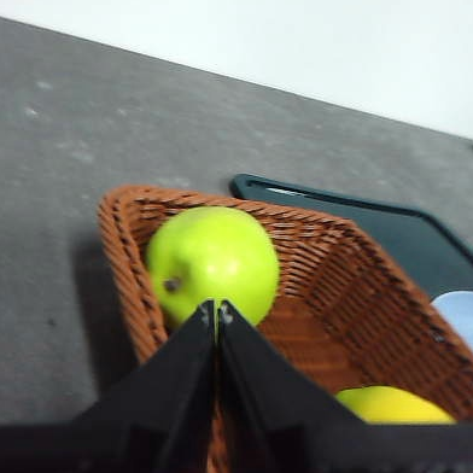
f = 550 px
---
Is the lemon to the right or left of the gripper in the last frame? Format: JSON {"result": "right"}
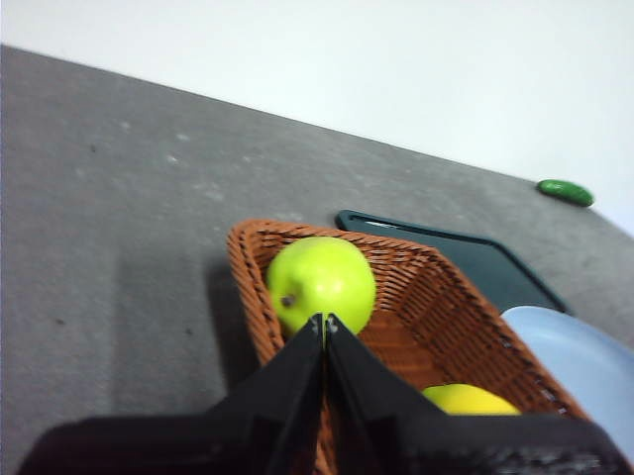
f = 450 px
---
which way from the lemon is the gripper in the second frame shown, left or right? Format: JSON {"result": "left"}
